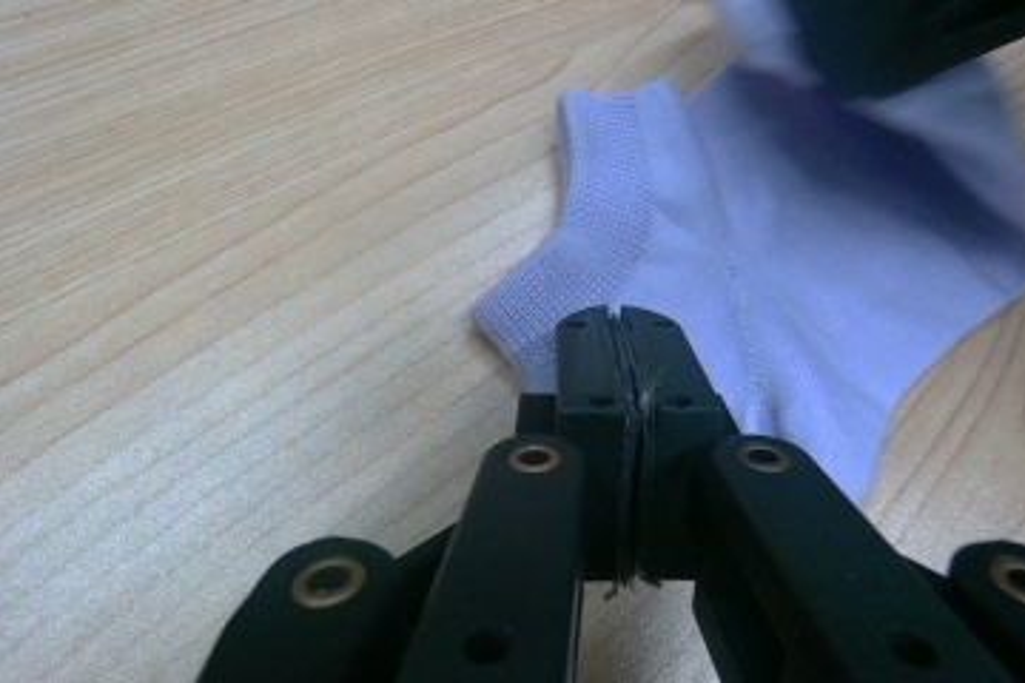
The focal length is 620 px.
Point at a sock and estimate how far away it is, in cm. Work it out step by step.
Location: (821, 226)
Opposite edges: (565, 164), (997, 309)
Size in pixels = sqrt((997 - 565)**2 + (309 - 164)**2) = 456 px
True size ~ 9.8 cm
Depth = focal length * true size / size in pixels = 620 * 9.8 / 456 = 13.3 cm
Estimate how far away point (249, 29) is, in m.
0.15
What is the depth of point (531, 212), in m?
0.13
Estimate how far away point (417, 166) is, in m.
0.13
